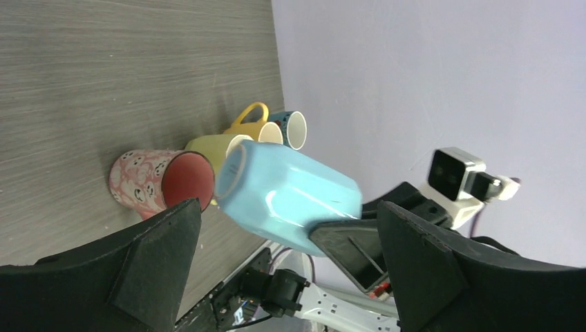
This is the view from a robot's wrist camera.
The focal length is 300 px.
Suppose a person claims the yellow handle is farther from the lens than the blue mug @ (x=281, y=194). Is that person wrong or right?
right
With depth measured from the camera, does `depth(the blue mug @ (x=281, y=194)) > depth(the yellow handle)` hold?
no
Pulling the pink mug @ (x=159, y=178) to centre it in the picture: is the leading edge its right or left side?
right
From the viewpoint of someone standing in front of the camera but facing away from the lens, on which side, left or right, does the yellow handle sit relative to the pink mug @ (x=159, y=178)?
right
